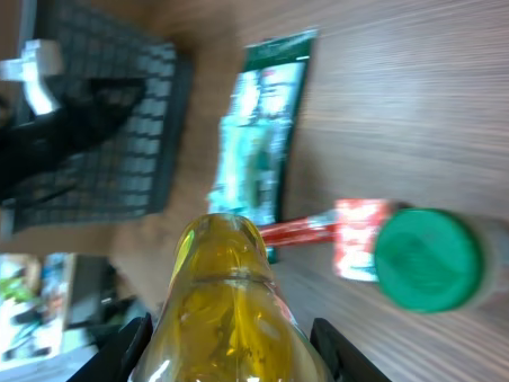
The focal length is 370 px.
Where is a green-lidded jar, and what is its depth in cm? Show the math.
Position in the image: (449, 254)
Endpoints: (450, 212), (450, 309)
Size in the image = 309 − 212 = 97 px
Physical size ≈ 5.6 cm
Distance from the camera = focal length × physical size / size in the image = 370 × 5.6 / 97 = 21.4 cm
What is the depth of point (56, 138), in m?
0.402
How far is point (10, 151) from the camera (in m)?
0.381
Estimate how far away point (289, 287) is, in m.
0.433
